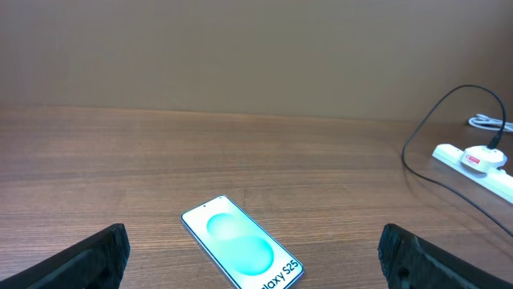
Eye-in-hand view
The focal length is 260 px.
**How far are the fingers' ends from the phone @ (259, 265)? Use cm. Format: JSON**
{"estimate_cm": 19.6}

